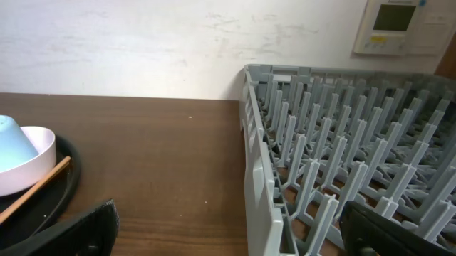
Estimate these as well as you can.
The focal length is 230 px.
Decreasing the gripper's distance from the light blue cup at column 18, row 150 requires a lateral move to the left.
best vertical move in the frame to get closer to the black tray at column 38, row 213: down
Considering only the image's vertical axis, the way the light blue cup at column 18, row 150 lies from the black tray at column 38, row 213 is up.
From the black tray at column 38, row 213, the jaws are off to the right as seen in the photo.
